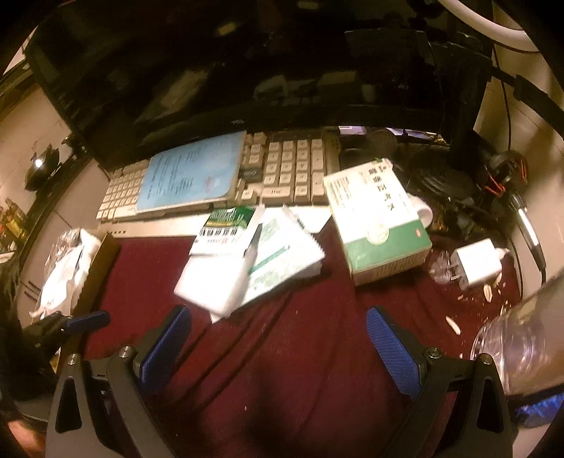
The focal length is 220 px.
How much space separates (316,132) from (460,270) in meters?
0.249

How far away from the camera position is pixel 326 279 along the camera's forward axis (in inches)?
7.77

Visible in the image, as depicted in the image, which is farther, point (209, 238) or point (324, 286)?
point (209, 238)

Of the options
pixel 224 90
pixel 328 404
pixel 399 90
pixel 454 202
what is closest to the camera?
pixel 328 404

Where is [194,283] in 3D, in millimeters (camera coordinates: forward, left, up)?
(204, 84, -40)

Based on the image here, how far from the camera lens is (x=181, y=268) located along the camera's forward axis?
0.241 m

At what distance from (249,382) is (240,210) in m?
0.168

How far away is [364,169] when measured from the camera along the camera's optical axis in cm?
18.9

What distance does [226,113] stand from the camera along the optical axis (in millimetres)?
263

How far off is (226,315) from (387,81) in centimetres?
31.1

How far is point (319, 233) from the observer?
22.8 cm

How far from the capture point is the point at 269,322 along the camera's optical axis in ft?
0.607

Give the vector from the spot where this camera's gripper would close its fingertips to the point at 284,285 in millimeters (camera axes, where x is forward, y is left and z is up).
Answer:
(73, -4, -4)

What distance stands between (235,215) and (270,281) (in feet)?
0.264

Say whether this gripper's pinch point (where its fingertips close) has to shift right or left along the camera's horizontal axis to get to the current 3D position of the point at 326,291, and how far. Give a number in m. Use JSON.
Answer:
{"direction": "right", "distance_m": 0.042}

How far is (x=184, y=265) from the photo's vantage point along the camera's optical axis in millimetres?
242

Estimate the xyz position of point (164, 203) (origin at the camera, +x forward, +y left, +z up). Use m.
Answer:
(0.274, 0.161, 0.056)

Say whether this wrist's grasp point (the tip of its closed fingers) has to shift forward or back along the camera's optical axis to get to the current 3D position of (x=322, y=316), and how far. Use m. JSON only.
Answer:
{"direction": "forward", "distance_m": 0.049}

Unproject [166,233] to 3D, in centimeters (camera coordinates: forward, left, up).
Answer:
(28.0, 15.9, 1.4)

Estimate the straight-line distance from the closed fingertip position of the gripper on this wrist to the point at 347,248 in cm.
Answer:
7.1

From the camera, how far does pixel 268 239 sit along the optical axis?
207 mm

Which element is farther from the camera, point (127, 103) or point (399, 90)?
point (127, 103)

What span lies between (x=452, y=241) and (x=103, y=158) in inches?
24.51

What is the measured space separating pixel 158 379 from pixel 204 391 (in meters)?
0.122

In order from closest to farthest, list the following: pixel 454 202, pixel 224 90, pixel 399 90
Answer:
pixel 454 202
pixel 399 90
pixel 224 90

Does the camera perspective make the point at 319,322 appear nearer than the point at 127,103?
Yes

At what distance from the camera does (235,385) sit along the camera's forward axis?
15.6cm
